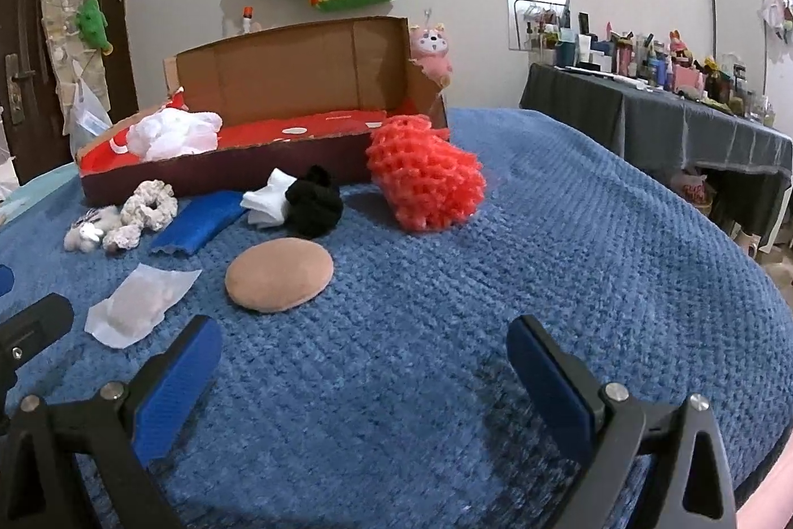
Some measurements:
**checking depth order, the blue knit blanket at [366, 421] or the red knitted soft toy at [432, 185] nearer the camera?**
The blue knit blanket.

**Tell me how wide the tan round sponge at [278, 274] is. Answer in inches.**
2.1 in.

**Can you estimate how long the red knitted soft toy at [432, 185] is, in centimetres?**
7.6 cm.

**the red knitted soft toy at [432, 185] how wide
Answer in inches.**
2.0 in.

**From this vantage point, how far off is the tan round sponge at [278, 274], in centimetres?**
15.8 cm.

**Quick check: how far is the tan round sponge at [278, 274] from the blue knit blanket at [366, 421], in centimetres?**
8.3 cm.

